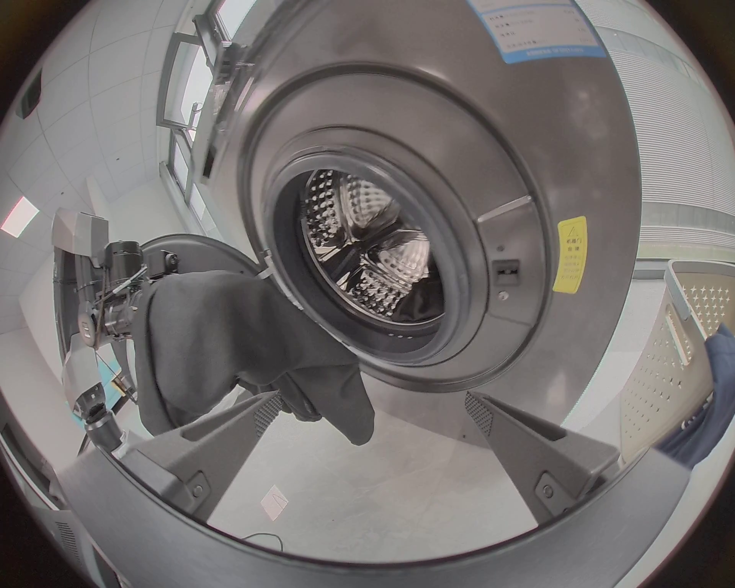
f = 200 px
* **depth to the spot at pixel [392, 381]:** 36 centimetres.
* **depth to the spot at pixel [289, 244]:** 34 centimetres.
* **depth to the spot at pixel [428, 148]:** 12 centimetres.
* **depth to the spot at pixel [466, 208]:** 13 centimetres.
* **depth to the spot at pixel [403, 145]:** 12 centimetres.
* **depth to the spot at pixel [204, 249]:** 29 centimetres.
